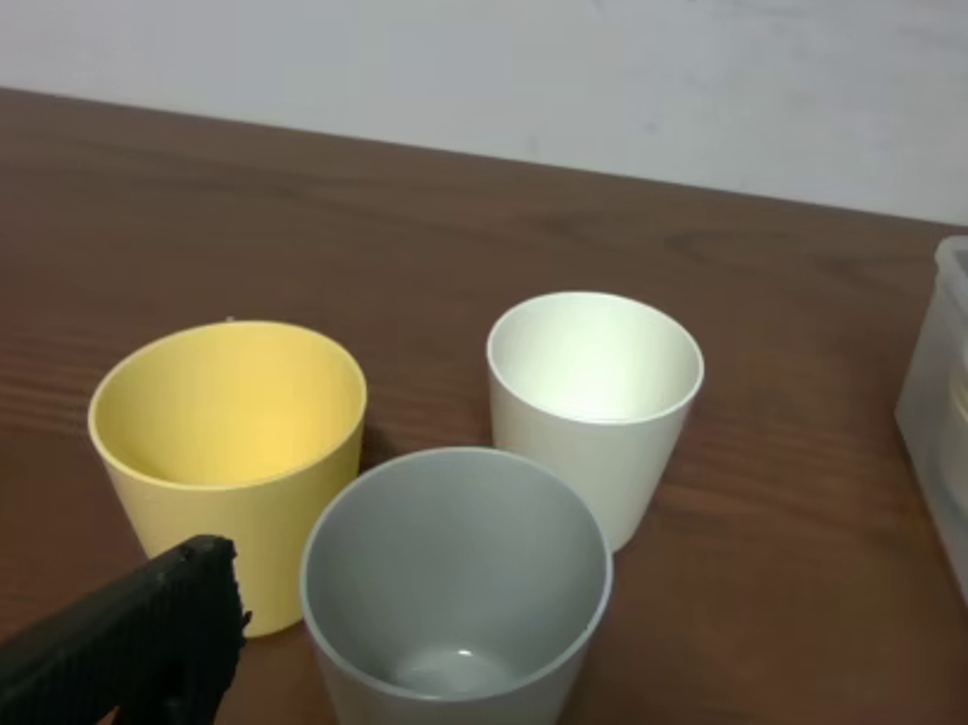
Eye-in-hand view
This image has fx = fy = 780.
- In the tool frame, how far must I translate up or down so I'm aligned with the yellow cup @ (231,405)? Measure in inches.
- Move 3.1 inches down.
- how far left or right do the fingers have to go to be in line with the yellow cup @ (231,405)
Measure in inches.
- 5.0 inches left, approximately.
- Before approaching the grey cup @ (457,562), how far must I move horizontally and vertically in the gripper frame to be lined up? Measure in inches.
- You'd move 1.7 inches left and 4.2 inches down.
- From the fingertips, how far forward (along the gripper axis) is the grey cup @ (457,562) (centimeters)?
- Close to 10.9 centimeters.
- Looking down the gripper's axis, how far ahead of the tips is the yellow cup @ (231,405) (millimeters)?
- Estimated 154 millimeters.
